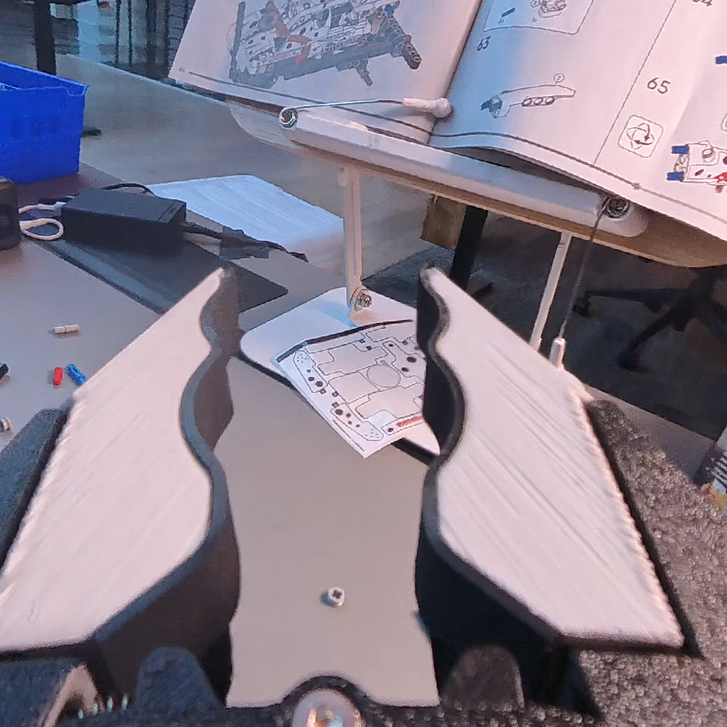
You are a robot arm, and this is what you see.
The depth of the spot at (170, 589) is 2.6 in.
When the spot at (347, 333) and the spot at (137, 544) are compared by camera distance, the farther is the spot at (347, 333).
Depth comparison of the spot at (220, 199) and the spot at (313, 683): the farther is the spot at (220, 199).
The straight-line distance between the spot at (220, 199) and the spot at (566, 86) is 49.2 in.
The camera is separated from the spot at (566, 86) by 11.5 in.
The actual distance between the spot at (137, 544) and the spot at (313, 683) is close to 6.9 in.
